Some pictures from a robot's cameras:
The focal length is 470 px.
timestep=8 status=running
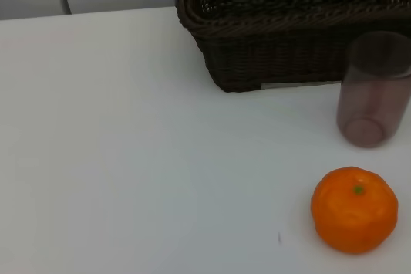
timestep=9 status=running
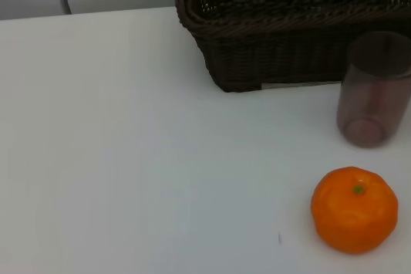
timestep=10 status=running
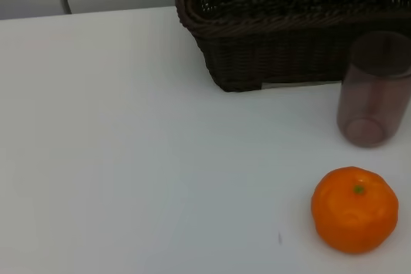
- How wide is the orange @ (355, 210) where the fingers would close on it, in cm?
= 7.4
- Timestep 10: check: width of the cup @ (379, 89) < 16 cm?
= yes
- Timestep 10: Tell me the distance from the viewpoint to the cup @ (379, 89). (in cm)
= 43.1
